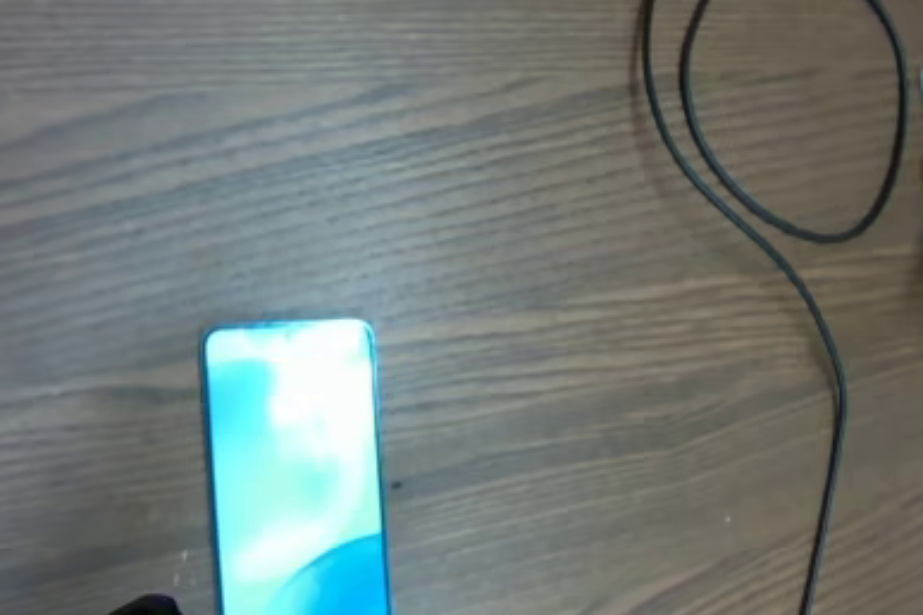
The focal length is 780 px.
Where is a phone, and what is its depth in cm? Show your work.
Pixel: (289, 370)
Edges: (210, 503), (383, 491)
Size in the image = sqrt((383 - 210)^2 + (503 - 491)^2) = 173 px
Physical size: about 7.6 cm
Depth = focal length * physical size / size in the image = 780 * 7.6 / 173 = 34.3 cm
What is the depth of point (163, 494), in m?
0.34
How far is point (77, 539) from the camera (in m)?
0.33
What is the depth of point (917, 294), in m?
0.52
